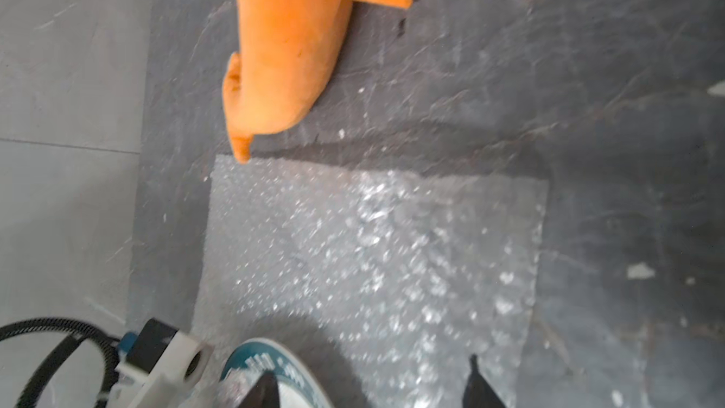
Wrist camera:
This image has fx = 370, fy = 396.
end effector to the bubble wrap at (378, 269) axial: 9.0 cm
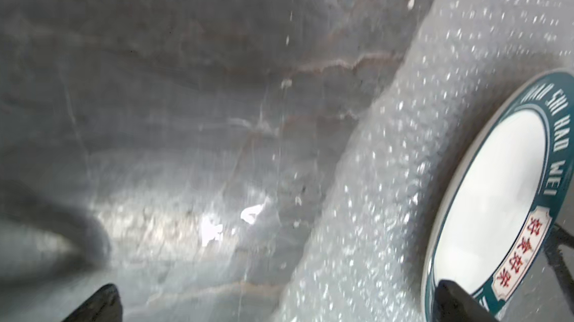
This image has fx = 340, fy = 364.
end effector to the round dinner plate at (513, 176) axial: 13.4 cm
